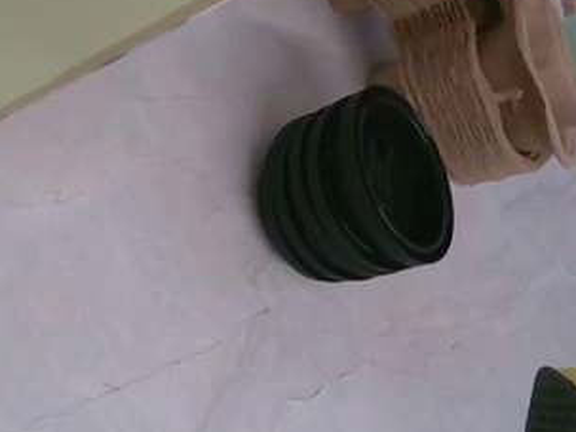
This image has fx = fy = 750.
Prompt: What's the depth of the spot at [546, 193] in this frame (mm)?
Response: 656 mm.

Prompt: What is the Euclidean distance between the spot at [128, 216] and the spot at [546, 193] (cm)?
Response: 43.8 cm.

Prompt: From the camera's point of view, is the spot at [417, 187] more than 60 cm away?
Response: No.

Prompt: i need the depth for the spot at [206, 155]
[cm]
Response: 37.0 cm.

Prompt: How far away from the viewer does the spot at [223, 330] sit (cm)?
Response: 36.2 cm.

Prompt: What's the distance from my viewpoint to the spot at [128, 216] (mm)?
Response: 330 mm.

